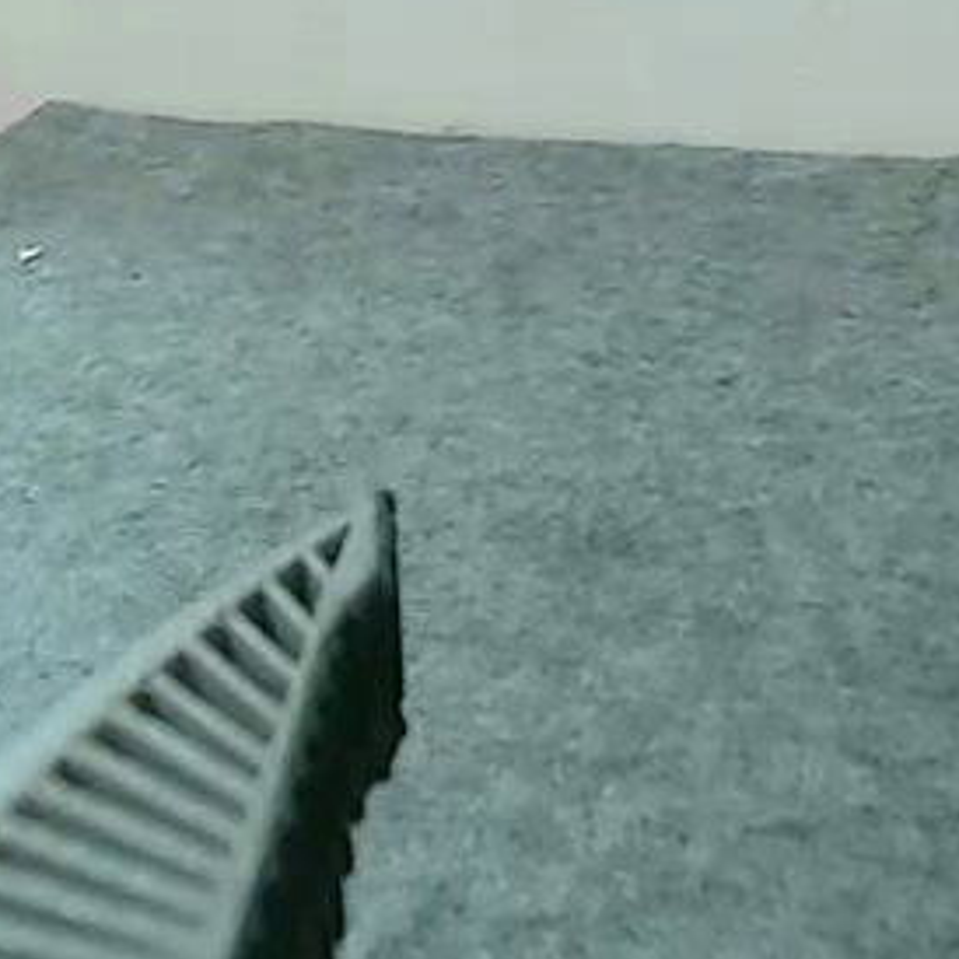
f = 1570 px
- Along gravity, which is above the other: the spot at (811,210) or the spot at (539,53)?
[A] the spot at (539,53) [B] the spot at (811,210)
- [A] the spot at (539,53)
